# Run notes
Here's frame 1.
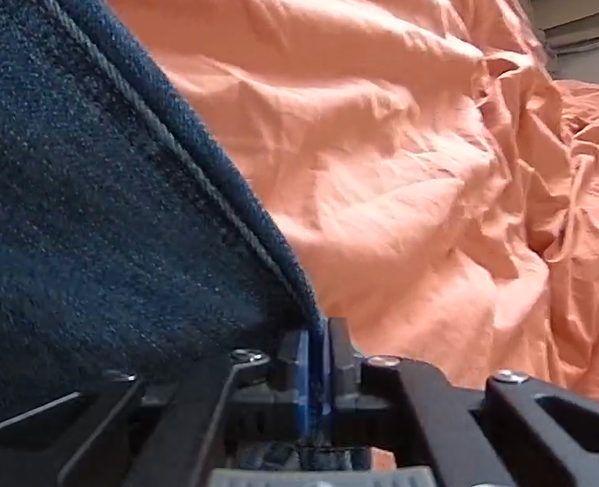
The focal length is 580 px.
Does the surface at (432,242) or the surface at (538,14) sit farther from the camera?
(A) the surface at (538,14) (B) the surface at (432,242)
(A) the surface at (538,14)
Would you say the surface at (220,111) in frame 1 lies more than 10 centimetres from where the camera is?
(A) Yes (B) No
(A) Yes
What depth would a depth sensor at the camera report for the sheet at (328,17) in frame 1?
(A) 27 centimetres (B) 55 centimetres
(A) 27 centimetres
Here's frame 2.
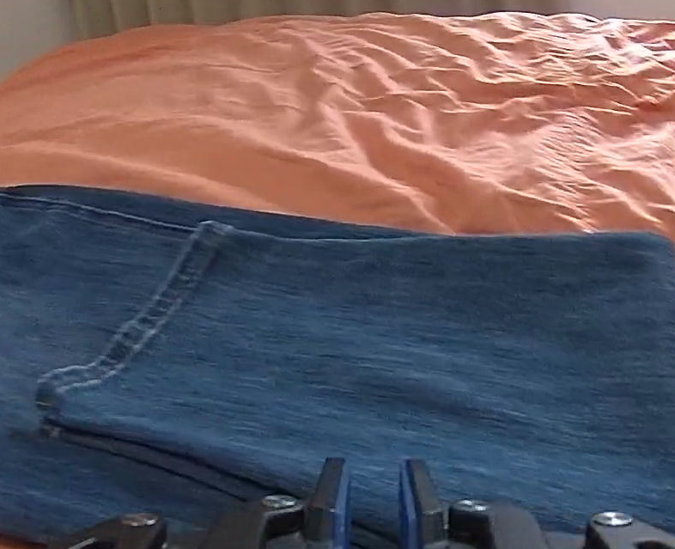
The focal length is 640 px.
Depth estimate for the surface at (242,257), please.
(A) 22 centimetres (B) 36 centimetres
(B) 36 centimetres
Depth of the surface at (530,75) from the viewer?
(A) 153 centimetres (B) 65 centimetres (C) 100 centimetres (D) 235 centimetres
(B) 65 centimetres
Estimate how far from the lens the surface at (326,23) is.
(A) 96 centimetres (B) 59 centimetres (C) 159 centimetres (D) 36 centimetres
(A) 96 centimetres
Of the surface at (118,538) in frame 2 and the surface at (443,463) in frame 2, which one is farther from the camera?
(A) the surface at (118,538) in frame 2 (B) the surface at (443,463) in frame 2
(B) the surface at (443,463) in frame 2
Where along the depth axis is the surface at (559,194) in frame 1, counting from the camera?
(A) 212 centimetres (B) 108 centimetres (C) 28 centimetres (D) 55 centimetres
(D) 55 centimetres
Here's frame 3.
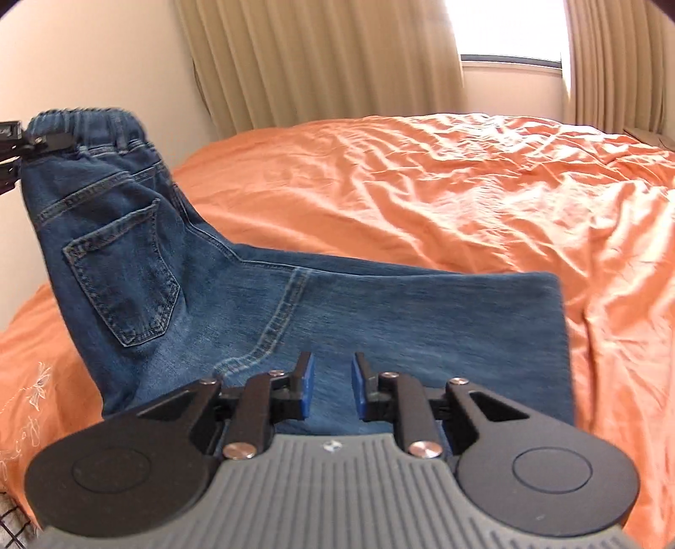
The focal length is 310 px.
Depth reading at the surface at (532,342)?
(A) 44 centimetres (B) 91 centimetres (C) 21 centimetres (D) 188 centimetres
(C) 21 centimetres
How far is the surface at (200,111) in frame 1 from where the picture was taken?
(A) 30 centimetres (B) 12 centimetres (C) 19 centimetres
(C) 19 centimetres
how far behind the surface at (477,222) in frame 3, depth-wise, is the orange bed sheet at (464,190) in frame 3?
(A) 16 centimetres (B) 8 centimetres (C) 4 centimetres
(B) 8 centimetres
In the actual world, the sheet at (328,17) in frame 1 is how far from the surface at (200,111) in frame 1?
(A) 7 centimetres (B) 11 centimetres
(B) 11 centimetres
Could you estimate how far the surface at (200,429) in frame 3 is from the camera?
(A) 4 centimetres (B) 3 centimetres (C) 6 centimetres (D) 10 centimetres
(C) 6 centimetres
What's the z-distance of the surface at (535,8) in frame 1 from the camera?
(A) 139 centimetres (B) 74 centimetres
(A) 139 centimetres
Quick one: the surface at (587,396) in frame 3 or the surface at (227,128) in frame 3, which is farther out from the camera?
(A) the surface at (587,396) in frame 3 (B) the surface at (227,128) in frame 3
(B) the surface at (227,128) in frame 3
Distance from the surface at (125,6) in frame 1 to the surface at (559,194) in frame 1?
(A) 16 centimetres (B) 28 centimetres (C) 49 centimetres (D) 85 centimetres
(C) 49 centimetres
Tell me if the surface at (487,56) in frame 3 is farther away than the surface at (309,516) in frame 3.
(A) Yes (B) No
(A) Yes
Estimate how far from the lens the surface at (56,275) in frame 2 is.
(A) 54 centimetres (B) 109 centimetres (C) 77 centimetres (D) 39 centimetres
(D) 39 centimetres
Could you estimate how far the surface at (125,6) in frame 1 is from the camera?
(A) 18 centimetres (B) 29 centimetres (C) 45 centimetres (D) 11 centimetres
(A) 18 centimetres
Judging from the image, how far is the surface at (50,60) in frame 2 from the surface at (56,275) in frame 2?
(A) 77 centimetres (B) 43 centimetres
(A) 77 centimetres
